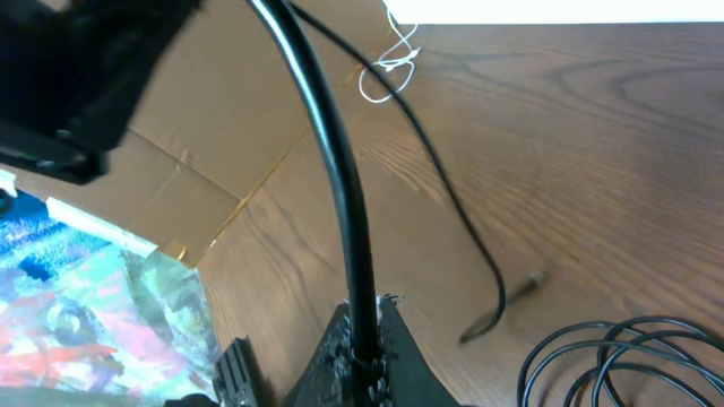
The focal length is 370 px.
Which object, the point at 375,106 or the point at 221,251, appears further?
the point at 221,251

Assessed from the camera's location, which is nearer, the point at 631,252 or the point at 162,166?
the point at 631,252

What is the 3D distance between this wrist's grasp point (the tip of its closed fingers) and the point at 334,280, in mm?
500

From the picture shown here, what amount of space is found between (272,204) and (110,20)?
2.346 ft

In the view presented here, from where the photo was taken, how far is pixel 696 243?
323 millimetres

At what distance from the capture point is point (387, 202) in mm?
603

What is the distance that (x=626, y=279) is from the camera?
34.1 centimetres

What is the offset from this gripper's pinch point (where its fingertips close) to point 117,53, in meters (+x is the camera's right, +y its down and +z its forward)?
(-0.083, -0.086, 0.030)

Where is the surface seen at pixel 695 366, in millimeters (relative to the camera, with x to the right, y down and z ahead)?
(260, 128, 282)

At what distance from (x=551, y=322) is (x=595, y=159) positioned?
19.7 centimetres

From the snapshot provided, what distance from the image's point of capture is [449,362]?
0.40 meters

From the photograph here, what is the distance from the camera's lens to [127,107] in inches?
5.32

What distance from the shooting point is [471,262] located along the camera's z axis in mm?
452

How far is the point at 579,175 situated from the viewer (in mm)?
422

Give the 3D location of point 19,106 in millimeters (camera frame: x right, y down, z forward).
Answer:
(-119, -33, 128)

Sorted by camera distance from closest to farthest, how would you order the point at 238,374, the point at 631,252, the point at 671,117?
the point at 631,252, the point at 671,117, the point at 238,374

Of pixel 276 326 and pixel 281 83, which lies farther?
pixel 281 83

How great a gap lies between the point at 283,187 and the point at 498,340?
0.60 m

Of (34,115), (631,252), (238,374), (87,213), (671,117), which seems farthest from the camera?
(87,213)

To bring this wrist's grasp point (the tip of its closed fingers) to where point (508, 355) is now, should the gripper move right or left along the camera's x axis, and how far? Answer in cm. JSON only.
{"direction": "right", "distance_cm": 15.2}

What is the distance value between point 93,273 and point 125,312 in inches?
5.30

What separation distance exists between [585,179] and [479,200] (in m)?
0.13

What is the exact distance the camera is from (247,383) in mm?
549

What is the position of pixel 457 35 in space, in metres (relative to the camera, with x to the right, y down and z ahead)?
(0.199, -0.335, 0.736)

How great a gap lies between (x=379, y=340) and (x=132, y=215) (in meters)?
0.90

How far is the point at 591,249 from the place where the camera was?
0.37 metres

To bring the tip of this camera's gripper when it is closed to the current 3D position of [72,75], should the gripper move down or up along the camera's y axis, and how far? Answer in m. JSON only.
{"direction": "up", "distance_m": 0.082}
